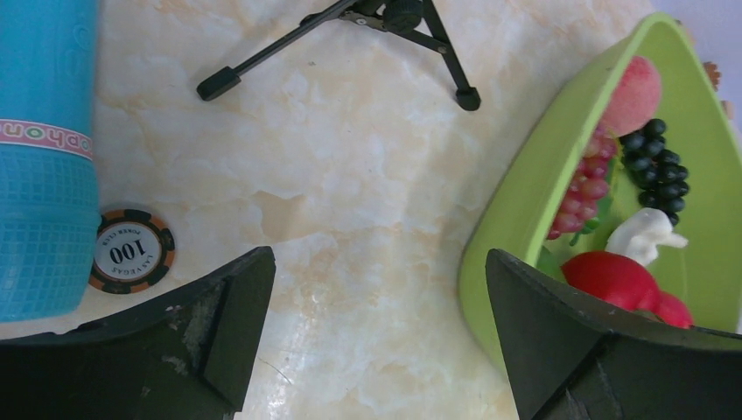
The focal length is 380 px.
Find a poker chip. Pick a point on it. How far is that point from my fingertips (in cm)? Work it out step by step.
Where the fingertips would meet: at (377, 259), depth ≈ 14.9 cm
Poker chip: at (135, 245), depth ≈ 17.7 cm
Forward = object depth - fingertip depth = 17.7 - 14.9 = 2.8 cm
Right of the fingertips ≈ -11.4 cm
Down from the fingertips ≈ -0.3 cm
Distance = sqrt(forward^2 + right^2 + down^2) = sqrt(2.8^2 + (-11.4)^2 + (-0.3)^2) = 11.7 cm
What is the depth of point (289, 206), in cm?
22.0
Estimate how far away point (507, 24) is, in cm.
33.7
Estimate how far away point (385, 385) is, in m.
0.25
